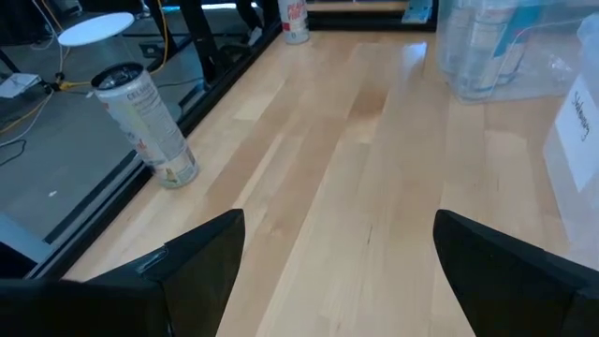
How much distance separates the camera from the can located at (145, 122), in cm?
33.1 cm

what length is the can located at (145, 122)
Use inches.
6.3 in

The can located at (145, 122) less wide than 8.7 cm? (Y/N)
Y

